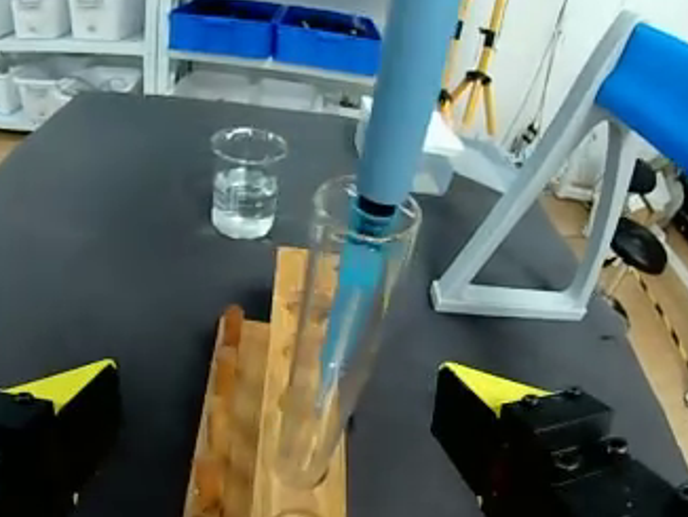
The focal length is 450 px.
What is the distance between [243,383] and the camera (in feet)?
0.879

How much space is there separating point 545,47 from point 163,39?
2012 mm

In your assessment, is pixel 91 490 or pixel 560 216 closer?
pixel 91 490

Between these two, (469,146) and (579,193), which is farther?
(579,193)

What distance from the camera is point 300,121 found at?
2.057ft

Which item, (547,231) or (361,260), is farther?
(547,231)

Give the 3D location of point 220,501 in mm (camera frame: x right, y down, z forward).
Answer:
(-60, 131, 205)

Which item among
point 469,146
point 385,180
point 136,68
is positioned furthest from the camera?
point 136,68

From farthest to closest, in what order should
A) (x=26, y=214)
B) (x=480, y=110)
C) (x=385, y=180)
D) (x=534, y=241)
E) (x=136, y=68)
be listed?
(x=480, y=110), (x=136, y=68), (x=534, y=241), (x=26, y=214), (x=385, y=180)

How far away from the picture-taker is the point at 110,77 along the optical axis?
1.718m

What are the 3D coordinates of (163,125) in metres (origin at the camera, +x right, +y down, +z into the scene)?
(-0.239, -0.176, 0.541)

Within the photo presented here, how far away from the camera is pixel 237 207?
37.2 centimetres

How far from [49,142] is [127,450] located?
1.377 feet

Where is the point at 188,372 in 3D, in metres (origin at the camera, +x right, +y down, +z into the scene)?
(-0.101, 0.078, 0.277)

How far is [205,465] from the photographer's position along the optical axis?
0.699 feet

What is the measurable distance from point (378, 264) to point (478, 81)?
6.462 feet

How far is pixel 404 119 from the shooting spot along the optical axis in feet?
0.239

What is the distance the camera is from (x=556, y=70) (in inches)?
88.17

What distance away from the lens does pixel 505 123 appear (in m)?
2.433

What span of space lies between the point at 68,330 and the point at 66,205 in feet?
0.534

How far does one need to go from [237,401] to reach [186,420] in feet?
0.112

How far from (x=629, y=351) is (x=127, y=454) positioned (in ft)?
1.440

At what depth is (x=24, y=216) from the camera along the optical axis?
0.346 meters
